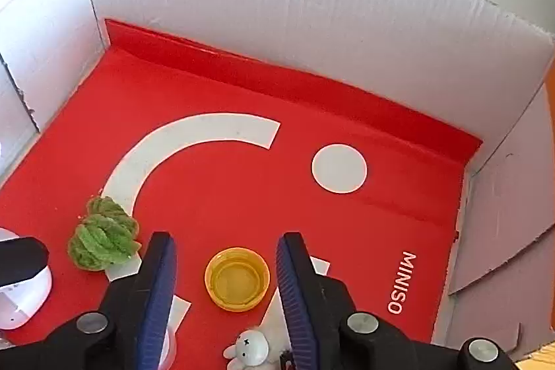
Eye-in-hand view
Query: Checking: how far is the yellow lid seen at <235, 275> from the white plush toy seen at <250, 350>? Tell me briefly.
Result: Looks like 42 mm.
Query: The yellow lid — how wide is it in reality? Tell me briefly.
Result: 31 mm
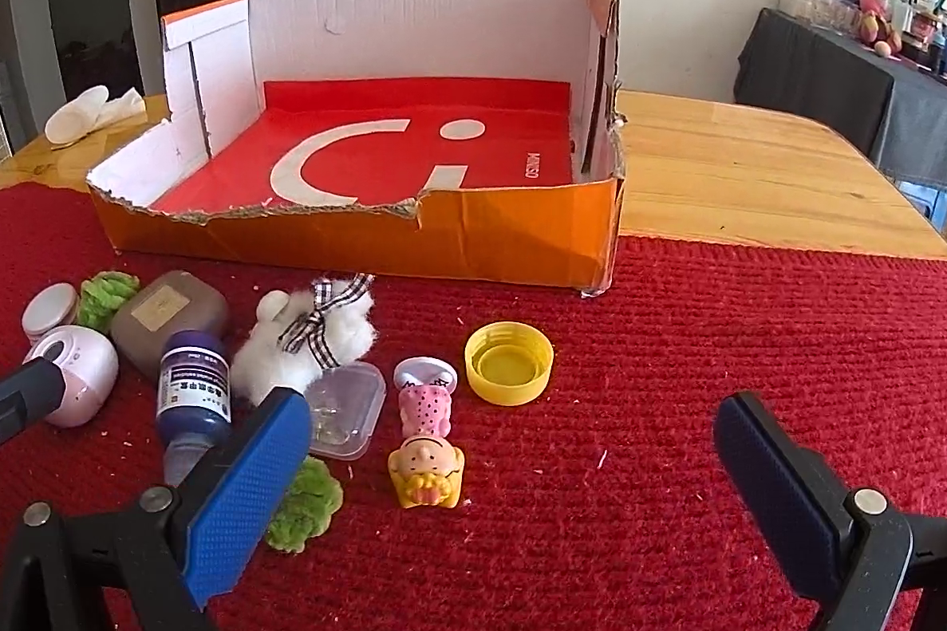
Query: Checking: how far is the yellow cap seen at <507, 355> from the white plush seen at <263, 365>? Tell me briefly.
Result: Looks like 84 mm.
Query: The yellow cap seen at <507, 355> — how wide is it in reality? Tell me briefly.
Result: 31 mm
